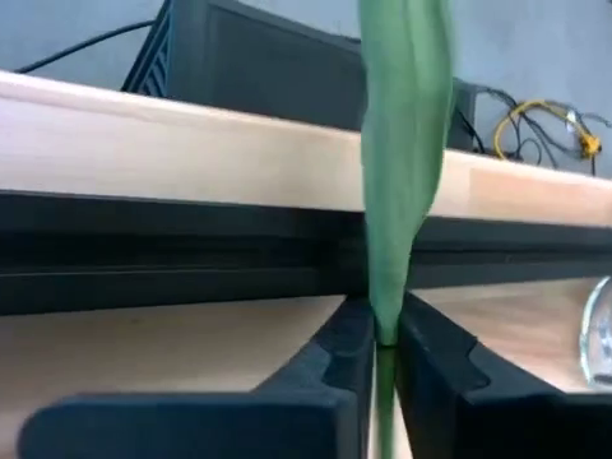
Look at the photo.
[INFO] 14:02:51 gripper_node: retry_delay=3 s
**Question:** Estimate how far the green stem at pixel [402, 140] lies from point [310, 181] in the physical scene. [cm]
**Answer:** approx. 2.9 cm

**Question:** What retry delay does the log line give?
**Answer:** 3 s

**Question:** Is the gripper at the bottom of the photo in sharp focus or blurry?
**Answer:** Blurry.

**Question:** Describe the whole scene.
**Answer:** A dark gripper at the bottom of the view holds a long, green, leaf-like object upright over a light wooden surface. A black rail runs along the wood, and part of a clear, rounded object shows at the right edge. Beyond the wood are a dark box-like object, a grey floor, and black and yellow cables.

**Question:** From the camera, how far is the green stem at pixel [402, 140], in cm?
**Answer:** approx. 8.2 cm

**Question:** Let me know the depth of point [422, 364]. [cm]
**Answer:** approx. 7.2 cm

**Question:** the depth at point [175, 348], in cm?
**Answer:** approx. 9.4 cm

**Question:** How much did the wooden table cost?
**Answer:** The photo can't show that.

